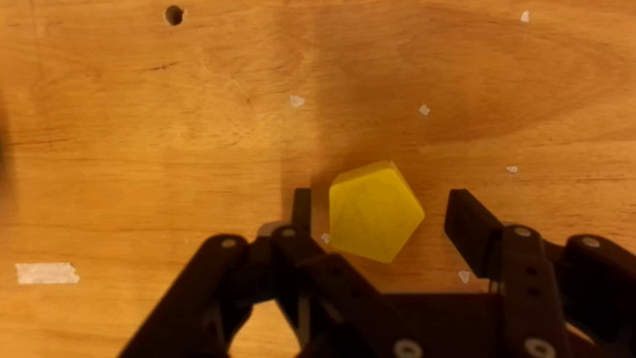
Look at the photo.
Compute the depth of the yellow block at (375, 216) in camera coordinates. around 168 millimeters
From the camera's viewpoint, is point (309, 293) closer in than point (446, 257)? (Y/N) Y
Range to point (130, 236)? around 213 millimeters
the depth at point (150, 122)? around 202 millimeters
